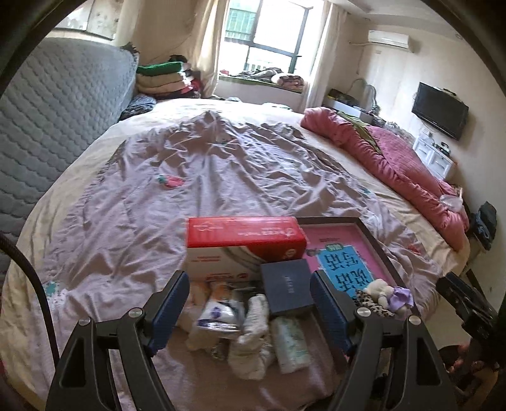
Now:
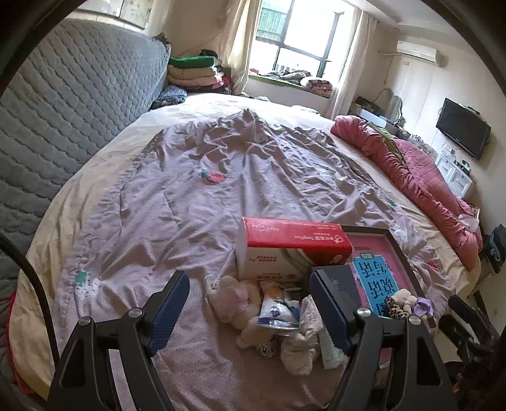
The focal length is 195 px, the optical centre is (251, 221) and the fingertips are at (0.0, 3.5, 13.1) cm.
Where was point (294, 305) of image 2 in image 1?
[235, 306]
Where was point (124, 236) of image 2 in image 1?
[86, 247]
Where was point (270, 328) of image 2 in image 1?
[210, 330]
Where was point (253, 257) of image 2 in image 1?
[195, 258]
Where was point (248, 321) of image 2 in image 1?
[192, 323]
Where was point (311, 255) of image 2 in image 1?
[258, 251]
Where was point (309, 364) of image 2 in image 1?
[260, 368]
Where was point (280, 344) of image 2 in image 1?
[228, 347]
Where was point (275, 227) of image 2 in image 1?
[219, 225]
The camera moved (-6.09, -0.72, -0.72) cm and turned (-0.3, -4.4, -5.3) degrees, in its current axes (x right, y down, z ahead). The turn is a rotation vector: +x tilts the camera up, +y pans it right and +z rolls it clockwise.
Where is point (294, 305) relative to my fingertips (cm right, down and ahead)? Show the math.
Match in image 1: (235, 306)
Lens distortion: too large to triangulate
Depth by eye ≈ 21.2 cm
Right of the camera ≈ 5.1 cm
Down from the camera ≈ 10.0 cm
From the fingertips = (right, down, depth) − fingertips = (5.1, 10.0, 21.2) − (0.0, 3.5, 13.1) = (5.1, 6.5, 8.1) cm
Between the fingers? no
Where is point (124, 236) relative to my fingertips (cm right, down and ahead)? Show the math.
Match in image 1: (86, 247)
Lens distortion: too large to triangulate
Depth by eye ≈ 28.6 cm
Right of the camera ≈ -21.9 cm
Down from the camera ≈ 2.5 cm
From the fingertips = (right, down, depth) − fingertips = (-21.9, 2.5, 28.6) − (0.0, 3.5, 13.1) = (-21.9, -1.0, 15.5) cm
Between the fingers? no
